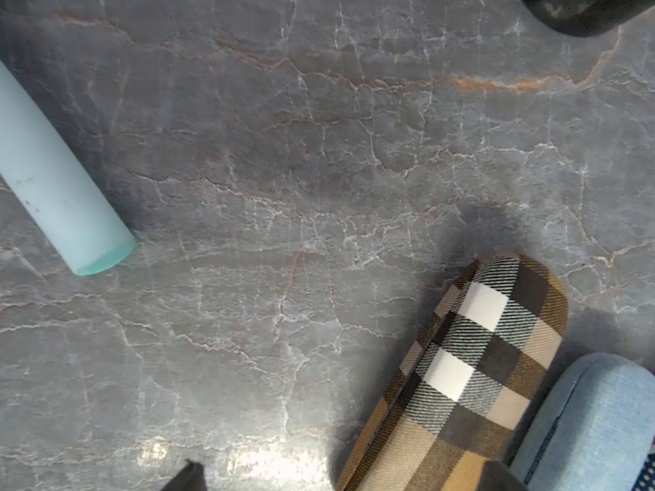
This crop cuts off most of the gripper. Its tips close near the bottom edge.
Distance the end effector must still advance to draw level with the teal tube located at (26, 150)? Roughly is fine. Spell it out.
sixty-seven millimetres

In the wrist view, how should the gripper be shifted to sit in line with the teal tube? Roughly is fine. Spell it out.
left by one hundred nine millimetres / up by seventy-four millimetres

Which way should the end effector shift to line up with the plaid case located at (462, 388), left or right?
right

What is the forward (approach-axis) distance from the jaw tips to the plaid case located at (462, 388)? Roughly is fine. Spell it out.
fifty-five millimetres

